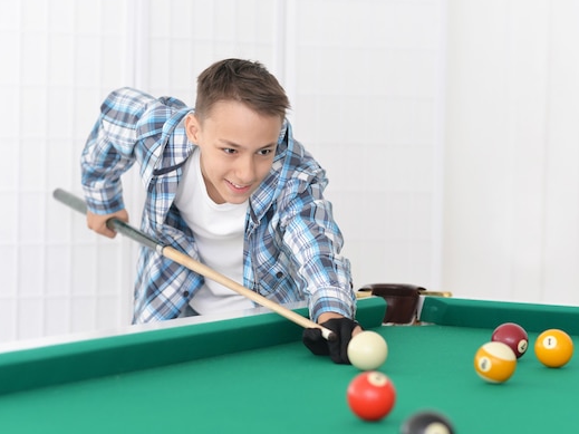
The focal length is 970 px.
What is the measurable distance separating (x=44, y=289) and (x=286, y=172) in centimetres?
210

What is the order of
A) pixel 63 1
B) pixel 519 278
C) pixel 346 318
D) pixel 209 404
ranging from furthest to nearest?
pixel 519 278 → pixel 63 1 → pixel 346 318 → pixel 209 404

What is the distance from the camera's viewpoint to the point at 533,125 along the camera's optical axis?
5.57 metres

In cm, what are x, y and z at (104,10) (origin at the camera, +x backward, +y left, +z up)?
(-452, 86, 96)

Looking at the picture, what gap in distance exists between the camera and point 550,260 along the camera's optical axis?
554cm

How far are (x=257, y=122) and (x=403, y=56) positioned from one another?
8.38ft

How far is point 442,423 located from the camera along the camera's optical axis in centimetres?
127

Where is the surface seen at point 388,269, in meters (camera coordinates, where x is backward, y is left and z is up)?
(-4.91, -0.51, -0.27)

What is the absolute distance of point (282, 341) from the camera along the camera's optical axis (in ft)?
7.45

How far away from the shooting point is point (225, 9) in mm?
4652

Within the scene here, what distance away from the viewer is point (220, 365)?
2001 millimetres

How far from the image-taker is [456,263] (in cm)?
587

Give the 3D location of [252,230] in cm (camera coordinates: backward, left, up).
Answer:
(-288, 11, -4)

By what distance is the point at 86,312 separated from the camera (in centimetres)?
455

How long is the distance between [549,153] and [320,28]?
5.35 ft

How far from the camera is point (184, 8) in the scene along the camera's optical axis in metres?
4.60

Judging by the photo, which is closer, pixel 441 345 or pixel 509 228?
pixel 441 345

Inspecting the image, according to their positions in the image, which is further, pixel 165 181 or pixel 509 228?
pixel 509 228

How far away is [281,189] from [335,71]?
2.15 m

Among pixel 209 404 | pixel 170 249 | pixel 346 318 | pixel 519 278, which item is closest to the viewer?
pixel 209 404

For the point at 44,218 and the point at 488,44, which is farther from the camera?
the point at 488,44

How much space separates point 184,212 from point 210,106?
510 mm

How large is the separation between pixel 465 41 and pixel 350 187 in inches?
59.9
